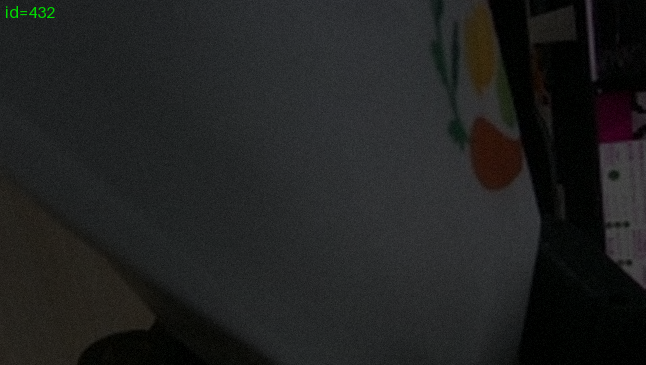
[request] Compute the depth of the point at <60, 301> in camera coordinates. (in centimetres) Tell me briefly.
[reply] Its depth is about 20.4 cm.
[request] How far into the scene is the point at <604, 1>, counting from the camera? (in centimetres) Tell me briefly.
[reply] The camera is 391.2 cm from the point at <604, 1>.
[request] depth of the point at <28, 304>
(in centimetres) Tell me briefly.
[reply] Somewhere near 19.1 cm.
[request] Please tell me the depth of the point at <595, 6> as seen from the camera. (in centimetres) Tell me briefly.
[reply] That's 394.6 cm.
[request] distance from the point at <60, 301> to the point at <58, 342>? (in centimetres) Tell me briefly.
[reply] approx 1.4 cm
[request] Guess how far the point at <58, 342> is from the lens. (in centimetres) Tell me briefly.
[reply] 20.0 cm from the camera.
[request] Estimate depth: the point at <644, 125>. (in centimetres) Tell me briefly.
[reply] About 393.7 cm.
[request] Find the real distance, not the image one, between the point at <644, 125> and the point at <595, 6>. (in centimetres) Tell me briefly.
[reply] That's roughly 86.3 cm.
